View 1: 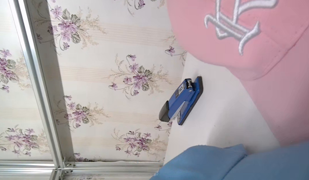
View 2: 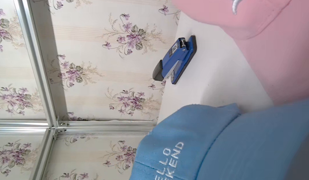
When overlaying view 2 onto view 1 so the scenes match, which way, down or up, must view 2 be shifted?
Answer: down
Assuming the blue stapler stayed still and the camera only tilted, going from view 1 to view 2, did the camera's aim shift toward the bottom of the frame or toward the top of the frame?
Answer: toward the bottom of the frame
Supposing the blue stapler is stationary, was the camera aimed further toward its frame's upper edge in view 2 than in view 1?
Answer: no
